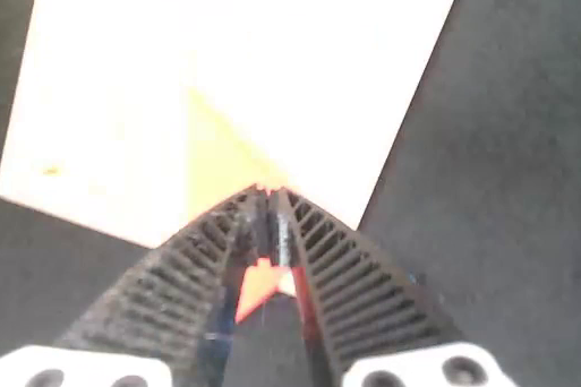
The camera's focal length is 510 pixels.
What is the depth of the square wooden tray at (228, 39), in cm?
16.9
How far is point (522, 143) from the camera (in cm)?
18.6
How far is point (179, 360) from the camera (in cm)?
8.0
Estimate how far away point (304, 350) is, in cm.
20.8
